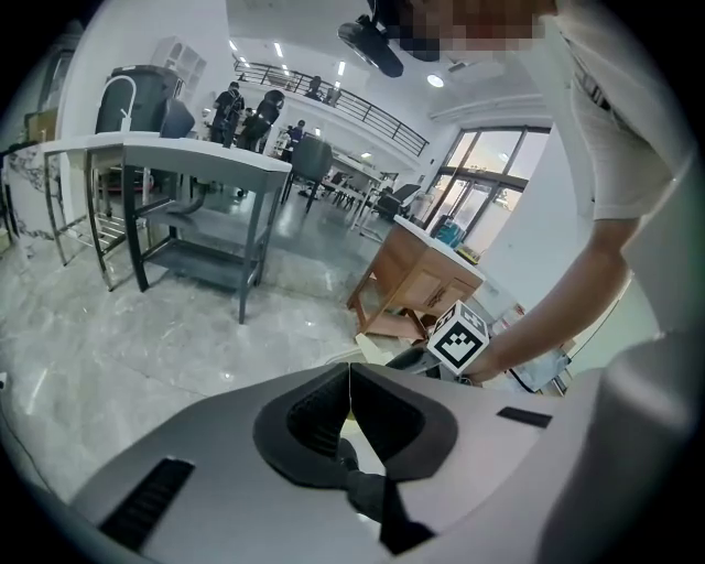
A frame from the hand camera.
- Give the 3D distance separating the point at <321, 199> and the point at <226, 349>.
A) 1.9 m
B) 3.0 m
- B)
- Between the point at <437, 208> and the point at <490, 207>, which is at greater depth?
A) the point at <490, 207>
B) the point at <437, 208>
- B)
- Of the point at <458, 216> and the point at <431, 321>, which has the smaller depth?
A) the point at <431, 321>
B) the point at <458, 216>
- A)
- which is deeper the point at <226, 349> or the point at <373, 227>
A) the point at <373, 227>
B) the point at <226, 349>
- A)
- distance camera the point at <321, 199>
A) 3.0 m
B) 5.4 m
- A)
